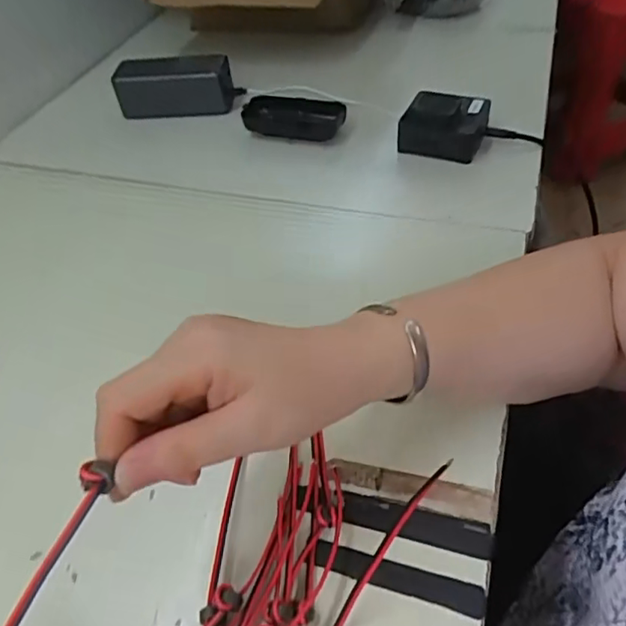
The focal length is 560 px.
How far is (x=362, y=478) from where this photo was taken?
0.34m

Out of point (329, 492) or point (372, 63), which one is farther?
point (372, 63)

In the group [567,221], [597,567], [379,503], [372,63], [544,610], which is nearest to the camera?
[597,567]

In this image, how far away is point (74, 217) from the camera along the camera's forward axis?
573 millimetres

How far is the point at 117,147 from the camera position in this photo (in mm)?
722

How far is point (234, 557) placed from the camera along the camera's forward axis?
319mm

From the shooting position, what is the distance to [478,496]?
1.061ft

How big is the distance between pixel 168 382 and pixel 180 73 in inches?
19.05

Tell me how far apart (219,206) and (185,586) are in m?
0.34

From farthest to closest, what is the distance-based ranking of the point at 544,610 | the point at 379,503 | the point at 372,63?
the point at 372,63
the point at 544,610
the point at 379,503

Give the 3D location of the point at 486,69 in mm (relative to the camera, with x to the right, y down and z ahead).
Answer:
(251, -353, 808)

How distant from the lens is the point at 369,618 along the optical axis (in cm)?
28.9

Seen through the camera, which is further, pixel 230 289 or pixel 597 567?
pixel 230 289

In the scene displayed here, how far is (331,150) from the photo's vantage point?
0.58 meters

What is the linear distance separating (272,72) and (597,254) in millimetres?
500

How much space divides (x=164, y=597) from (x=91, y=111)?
59.8 cm

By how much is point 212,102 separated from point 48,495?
0.46 m

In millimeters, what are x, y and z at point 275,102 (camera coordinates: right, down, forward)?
(-41, -232, 615)

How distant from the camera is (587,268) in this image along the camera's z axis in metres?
0.36

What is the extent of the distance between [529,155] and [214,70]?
34.8cm

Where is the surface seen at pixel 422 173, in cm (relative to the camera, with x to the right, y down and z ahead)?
(10.7, -13.7, 54.7)

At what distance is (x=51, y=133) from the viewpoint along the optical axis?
710 millimetres
